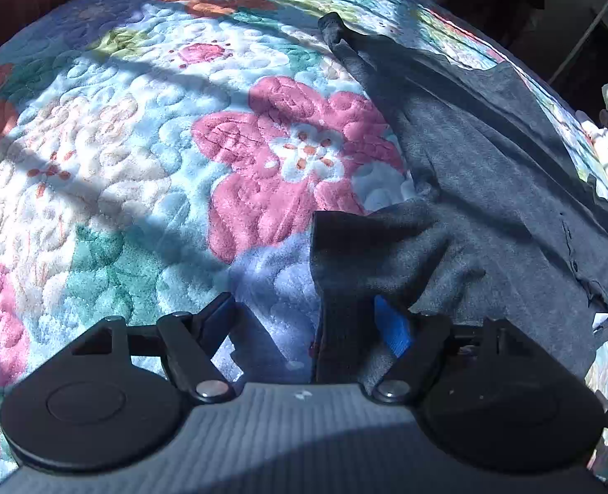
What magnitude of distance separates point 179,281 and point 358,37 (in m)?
0.34

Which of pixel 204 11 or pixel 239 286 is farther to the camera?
pixel 204 11

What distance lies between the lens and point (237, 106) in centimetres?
20.7

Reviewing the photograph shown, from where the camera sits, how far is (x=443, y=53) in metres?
0.40

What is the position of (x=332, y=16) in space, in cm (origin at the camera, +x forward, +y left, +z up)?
(26.6, -3.1, 24.6)

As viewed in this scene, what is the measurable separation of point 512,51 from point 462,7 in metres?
0.29

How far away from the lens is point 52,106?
0.545 feet

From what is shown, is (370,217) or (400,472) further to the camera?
(370,217)

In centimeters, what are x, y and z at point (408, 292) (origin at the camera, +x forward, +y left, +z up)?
(17.3, -6.1, -2.7)

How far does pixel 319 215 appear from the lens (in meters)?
0.17

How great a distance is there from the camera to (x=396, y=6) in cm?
45.2

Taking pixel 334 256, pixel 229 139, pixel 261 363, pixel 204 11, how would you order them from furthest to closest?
pixel 204 11
pixel 229 139
pixel 334 256
pixel 261 363

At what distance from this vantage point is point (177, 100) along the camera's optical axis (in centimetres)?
19.7

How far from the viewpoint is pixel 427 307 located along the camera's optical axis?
0.566 feet

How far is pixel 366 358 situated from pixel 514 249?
0.563 feet

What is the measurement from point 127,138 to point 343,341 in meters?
0.18

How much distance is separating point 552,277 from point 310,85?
0.28 metres

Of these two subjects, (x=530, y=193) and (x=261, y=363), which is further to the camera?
(x=530, y=193)

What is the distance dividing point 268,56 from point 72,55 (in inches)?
7.80

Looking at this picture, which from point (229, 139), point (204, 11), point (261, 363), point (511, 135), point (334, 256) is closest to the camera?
point (261, 363)

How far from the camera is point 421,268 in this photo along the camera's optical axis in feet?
0.59

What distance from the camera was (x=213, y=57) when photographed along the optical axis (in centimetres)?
22.6

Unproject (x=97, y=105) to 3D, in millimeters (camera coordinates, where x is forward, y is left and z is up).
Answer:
(178, 157, 104)
